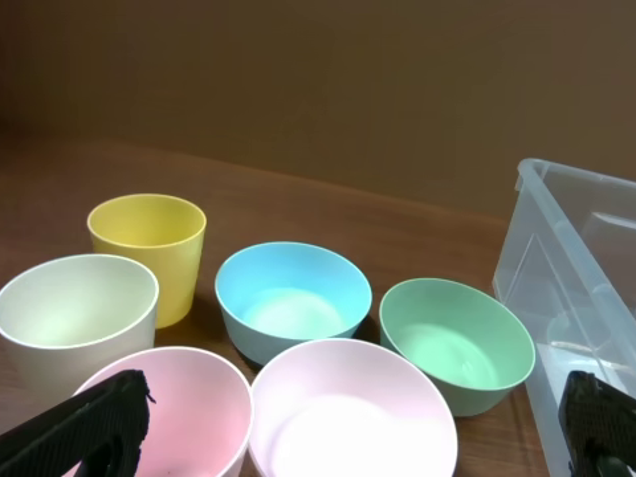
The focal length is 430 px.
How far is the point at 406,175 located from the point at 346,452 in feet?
1.38

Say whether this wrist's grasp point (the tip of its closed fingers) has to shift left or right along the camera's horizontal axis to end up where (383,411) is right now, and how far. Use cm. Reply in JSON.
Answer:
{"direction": "right", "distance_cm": 3.6}

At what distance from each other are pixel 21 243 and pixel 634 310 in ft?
2.04

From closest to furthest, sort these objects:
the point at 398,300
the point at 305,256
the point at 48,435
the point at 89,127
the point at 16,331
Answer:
the point at 48,435 → the point at 16,331 → the point at 398,300 → the point at 305,256 → the point at 89,127

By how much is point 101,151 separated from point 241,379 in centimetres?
51.0

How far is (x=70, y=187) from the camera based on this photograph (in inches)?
20.18

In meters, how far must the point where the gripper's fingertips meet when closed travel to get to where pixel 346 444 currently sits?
0.19

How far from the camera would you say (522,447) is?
285 mm

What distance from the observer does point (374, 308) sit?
0.40m

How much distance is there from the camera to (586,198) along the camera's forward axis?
0.40m

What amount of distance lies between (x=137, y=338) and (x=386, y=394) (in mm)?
157

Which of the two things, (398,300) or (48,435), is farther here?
(398,300)

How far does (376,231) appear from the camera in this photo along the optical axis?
0.52 m

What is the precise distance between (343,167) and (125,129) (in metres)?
0.32

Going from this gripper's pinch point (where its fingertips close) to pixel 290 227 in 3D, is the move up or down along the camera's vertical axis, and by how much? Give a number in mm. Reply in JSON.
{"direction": "up", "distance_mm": 47}

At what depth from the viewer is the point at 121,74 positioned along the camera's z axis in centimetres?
60.2

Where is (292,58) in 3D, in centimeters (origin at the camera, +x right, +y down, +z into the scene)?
(-3.2, -23.0, 55.5)

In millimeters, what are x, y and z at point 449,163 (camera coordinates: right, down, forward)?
(184, -104, 585)

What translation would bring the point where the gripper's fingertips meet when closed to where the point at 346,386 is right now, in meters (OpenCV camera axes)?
(0.012, 0.067, 0.198)

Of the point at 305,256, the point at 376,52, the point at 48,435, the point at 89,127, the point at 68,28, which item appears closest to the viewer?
the point at 48,435

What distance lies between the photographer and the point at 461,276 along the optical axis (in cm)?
46.5

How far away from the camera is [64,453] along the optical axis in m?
0.07

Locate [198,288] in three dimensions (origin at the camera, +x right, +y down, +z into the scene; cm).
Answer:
(-10.4, 4.4, 38.8)

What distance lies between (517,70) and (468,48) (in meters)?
0.07

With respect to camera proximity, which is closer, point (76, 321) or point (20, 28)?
point (76, 321)

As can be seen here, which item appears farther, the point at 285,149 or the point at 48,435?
the point at 285,149

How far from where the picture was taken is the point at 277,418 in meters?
0.27
